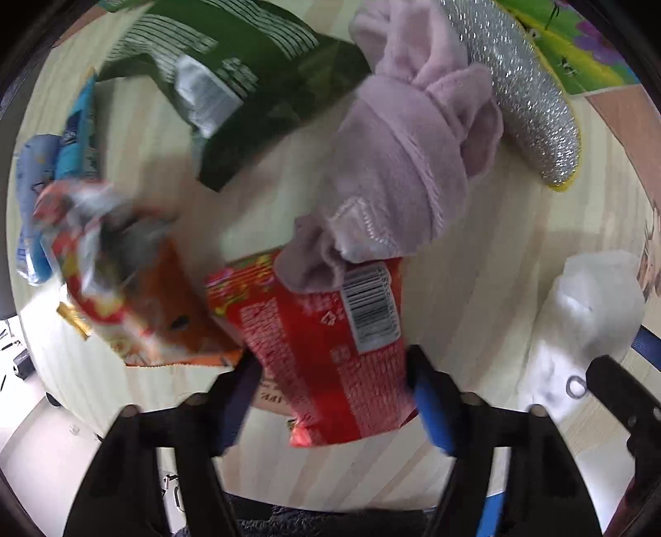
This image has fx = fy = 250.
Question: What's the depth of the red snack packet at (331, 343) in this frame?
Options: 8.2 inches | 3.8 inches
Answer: 3.8 inches

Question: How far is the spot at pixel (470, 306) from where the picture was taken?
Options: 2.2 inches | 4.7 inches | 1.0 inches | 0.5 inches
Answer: 4.7 inches

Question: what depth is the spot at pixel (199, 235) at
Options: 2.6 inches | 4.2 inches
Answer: 4.2 inches

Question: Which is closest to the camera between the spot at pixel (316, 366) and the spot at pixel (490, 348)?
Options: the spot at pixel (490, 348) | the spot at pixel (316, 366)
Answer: the spot at pixel (316, 366)

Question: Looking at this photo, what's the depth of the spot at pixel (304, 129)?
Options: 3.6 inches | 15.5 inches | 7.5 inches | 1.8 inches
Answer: 3.6 inches

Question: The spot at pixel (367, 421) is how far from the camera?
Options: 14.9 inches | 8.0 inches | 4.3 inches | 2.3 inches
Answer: 4.3 inches

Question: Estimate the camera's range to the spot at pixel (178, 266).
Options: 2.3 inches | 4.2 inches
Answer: 4.2 inches

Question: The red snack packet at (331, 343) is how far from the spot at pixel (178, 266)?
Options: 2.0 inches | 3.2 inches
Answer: 3.2 inches

